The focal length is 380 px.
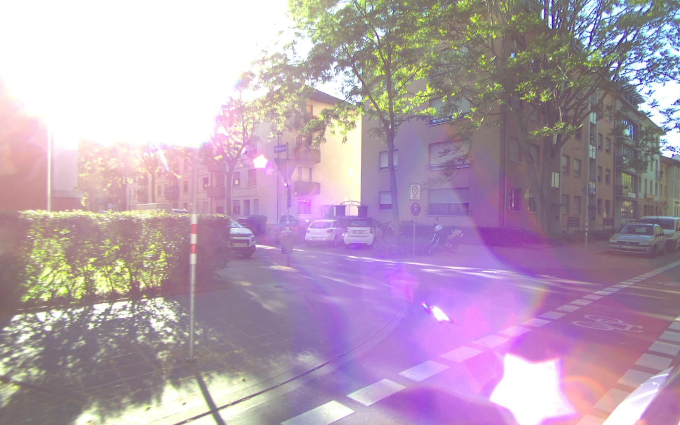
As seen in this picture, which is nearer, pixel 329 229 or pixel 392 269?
pixel 392 269

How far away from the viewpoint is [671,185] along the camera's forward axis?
59.5 metres

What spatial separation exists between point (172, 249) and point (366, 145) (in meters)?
23.8

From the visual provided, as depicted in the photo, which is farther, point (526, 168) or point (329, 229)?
point (526, 168)

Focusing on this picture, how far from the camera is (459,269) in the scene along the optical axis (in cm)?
1123

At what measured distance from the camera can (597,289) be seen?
26.9ft

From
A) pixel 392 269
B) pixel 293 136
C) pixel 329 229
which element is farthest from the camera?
pixel 293 136

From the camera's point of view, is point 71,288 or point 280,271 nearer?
point 71,288

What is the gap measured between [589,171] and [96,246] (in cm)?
3590

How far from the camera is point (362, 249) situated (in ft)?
60.3

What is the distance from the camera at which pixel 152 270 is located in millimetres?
6799

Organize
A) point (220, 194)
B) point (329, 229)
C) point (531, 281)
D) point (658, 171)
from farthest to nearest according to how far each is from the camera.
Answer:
1. point (658, 171)
2. point (220, 194)
3. point (329, 229)
4. point (531, 281)

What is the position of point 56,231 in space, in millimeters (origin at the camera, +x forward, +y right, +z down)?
(5494, -4191, 273)

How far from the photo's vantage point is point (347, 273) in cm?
964

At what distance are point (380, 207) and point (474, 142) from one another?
27.0 ft

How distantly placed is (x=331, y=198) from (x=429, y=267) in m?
25.4

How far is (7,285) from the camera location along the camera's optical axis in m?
5.30

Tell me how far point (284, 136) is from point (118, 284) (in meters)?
27.5

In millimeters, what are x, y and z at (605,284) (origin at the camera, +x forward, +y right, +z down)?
(8964, 6030, 1571)

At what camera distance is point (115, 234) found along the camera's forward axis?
6206 mm

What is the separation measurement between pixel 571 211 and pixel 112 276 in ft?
104

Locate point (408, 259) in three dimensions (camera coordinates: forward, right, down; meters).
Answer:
(14.57, 2.57, 1.71)

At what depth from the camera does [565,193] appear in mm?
29300
